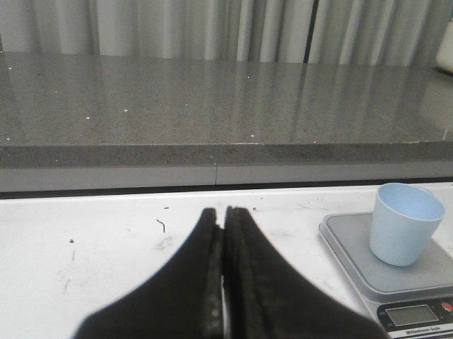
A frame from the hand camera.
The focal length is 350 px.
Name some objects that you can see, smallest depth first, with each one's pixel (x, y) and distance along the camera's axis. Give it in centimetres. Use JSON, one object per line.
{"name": "light blue cup", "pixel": [405, 217], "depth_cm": 38.6}
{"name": "gray digital kitchen scale", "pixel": [414, 301], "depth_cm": 40.1}

